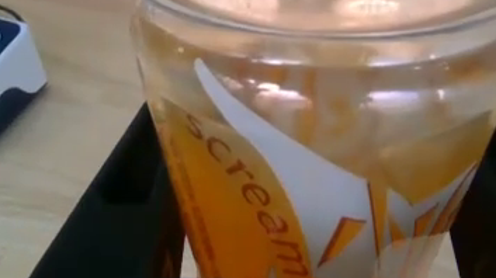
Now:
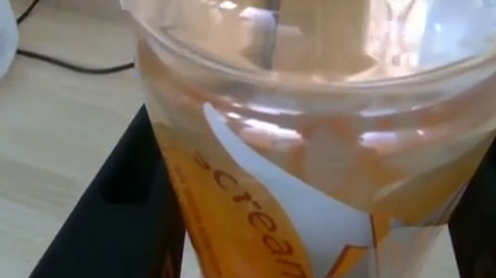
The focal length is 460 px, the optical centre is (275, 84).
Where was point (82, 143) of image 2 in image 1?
out of view
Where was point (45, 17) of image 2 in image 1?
out of view
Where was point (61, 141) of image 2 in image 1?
out of view
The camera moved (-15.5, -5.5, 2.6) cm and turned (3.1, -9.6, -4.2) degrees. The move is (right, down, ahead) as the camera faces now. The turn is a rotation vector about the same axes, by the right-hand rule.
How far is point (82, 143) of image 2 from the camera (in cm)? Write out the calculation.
Same point in image 1: out of view, so can't triangulate
Estimated depth ≈ 41.8 cm
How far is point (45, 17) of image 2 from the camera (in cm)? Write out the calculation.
Same point in image 1: out of view, so can't triangulate
Estimated depth ≈ 57.4 cm
